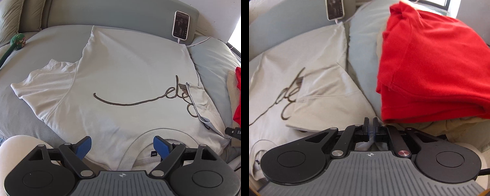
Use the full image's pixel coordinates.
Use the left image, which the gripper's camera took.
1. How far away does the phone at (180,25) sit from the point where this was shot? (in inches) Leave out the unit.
19.2
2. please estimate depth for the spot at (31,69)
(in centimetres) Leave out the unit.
26.6
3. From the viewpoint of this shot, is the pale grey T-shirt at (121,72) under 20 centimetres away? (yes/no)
No
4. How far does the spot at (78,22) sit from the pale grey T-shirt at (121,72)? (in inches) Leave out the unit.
20.1
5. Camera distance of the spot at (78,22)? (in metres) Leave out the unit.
0.559
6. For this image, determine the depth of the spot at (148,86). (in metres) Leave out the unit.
0.274
